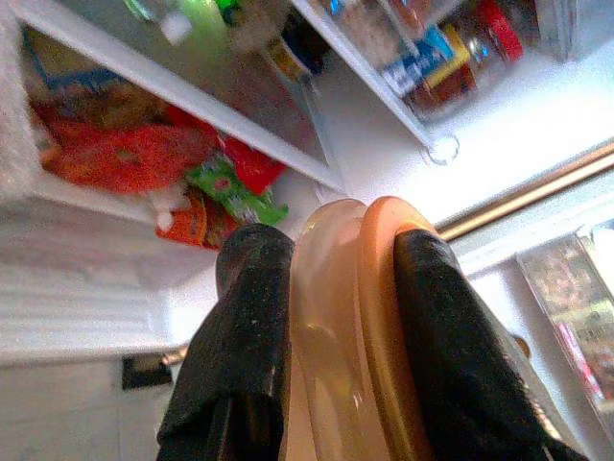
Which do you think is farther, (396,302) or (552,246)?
(552,246)

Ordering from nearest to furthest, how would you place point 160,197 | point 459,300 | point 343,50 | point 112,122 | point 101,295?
point 459,300
point 343,50
point 112,122
point 160,197
point 101,295

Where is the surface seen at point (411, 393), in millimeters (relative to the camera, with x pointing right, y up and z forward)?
(15, -26, 62)

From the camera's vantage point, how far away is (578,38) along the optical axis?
0.484 m

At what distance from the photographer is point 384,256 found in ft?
0.260

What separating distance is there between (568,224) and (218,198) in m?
0.454

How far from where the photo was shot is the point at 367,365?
6.6 cm

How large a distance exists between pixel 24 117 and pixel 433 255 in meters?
0.273

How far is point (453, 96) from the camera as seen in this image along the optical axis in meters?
0.520

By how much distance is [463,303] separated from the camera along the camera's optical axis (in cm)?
6.3

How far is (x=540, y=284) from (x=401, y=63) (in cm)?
27.8

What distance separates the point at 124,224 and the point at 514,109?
0.561 metres

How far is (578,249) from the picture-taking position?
0.388 meters

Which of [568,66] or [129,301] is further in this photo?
[129,301]

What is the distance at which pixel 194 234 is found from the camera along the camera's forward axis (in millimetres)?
608

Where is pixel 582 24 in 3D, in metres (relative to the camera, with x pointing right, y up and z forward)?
(0.319, 0.249, 0.469)

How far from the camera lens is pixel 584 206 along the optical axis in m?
0.439

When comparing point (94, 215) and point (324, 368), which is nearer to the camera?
point (324, 368)

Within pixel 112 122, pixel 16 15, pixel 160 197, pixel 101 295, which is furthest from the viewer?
pixel 101 295

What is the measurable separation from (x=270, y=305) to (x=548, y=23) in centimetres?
53.7

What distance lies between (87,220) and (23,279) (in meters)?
0.207

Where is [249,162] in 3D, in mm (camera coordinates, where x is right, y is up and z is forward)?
(-86, 92, 518)

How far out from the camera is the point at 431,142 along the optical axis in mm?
581
